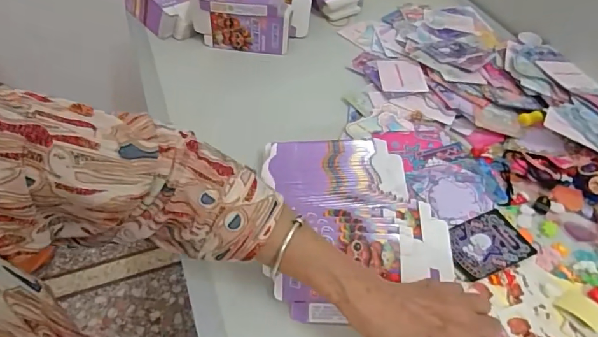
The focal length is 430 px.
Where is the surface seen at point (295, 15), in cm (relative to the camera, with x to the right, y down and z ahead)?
(-0.6, -24.3, 68.0)

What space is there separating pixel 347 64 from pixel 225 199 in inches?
16.31

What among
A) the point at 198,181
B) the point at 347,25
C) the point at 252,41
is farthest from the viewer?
the point at 347,25

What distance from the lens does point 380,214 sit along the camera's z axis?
0.441 meters

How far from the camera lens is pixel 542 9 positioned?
2.721 feet

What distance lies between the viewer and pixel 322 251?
1.128 feet

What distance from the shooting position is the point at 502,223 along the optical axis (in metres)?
0.490

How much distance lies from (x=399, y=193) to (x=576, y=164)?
0.793 ft

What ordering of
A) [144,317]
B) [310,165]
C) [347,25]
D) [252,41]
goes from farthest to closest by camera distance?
[144,317]
[347,25]
[252,41]
[310,165]

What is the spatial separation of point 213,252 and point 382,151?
243 mm

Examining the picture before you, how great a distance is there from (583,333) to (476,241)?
116 millimetres

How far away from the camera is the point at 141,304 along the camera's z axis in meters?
1.048

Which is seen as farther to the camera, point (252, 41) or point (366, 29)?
point (366, 29)

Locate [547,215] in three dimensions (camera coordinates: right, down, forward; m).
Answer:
(0.281, 0.053, 0.513)

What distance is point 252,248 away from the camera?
345mm

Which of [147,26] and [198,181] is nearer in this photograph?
[198,181]

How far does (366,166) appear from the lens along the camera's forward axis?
1.545 ft

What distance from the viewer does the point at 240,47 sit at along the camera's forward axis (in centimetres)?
68.2

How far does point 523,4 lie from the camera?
33.12 inches

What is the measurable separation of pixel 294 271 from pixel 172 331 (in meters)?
0.792

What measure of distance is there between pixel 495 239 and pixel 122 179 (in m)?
0.383

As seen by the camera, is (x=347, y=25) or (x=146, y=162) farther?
(x=347, y=25)

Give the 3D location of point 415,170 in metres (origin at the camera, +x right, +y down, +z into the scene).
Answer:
(0.140, 0.002, 0.537)
